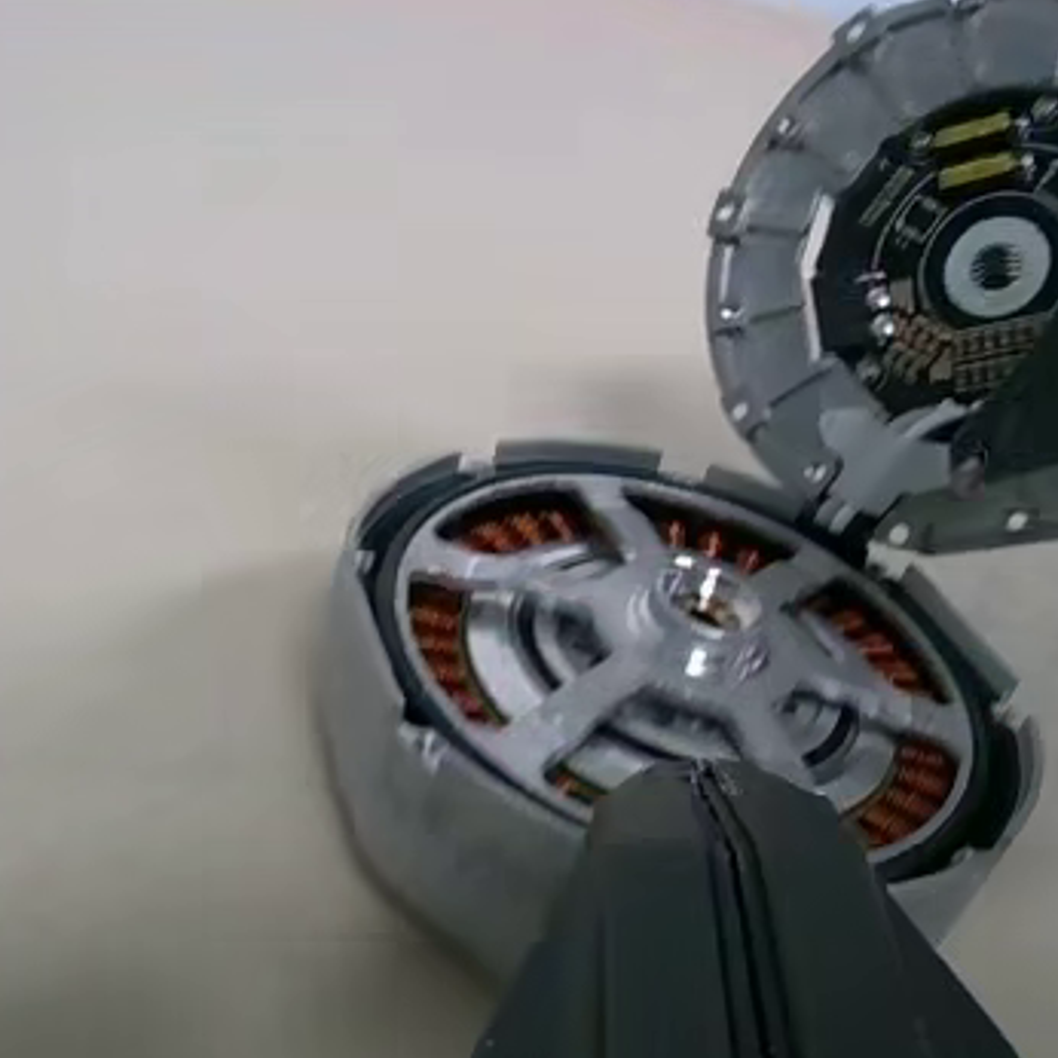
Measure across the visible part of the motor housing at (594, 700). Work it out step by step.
Physical size ≈ 9.4 cm
Endpoints: (317, 726), (996, 663)
Size in pixels = √((996 − 317)² + (726 − 663)²) = 682 px
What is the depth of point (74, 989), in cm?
12.4
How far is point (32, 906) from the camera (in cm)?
13.0
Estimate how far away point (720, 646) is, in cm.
15.1
